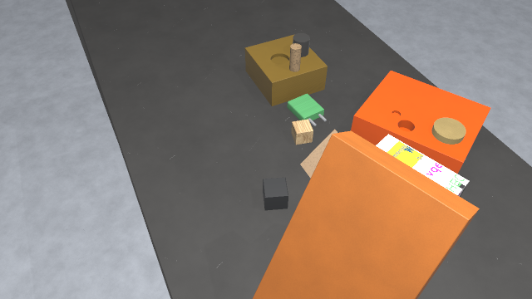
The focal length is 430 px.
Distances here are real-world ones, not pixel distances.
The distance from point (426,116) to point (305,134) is 6.6 inches.
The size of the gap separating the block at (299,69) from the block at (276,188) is 6.6 inches.
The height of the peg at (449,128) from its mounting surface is 0.4 inches.
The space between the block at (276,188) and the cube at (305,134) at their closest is 3.3 inches.
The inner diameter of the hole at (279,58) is 1.2 inches.
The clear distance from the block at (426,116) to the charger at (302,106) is 1.8 inches.
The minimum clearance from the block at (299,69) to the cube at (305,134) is 2.6 inches.
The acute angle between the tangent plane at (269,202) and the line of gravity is 0 deg.
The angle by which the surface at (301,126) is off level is 0 deg.
